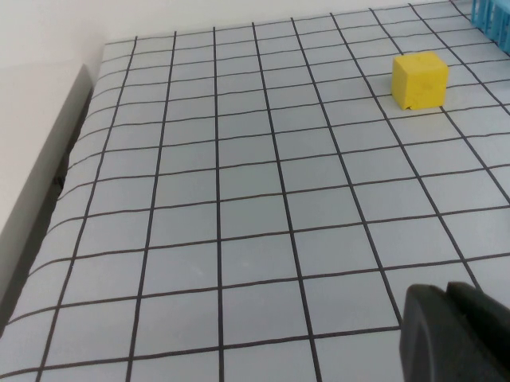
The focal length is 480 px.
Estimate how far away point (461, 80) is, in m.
0.477
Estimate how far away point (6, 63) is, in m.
0.665
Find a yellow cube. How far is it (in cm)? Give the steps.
Pixel: (421, 79)
Edges: (420, 52), (420, 109)
Size in the image = 109 − 52 = 57 px
Physical size ≈ 5.0 cm
Distance from the camera = focal length × physical size / size in the image = 480 × 5.0 / 57 = 42.1 cm
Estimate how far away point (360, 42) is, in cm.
56.8
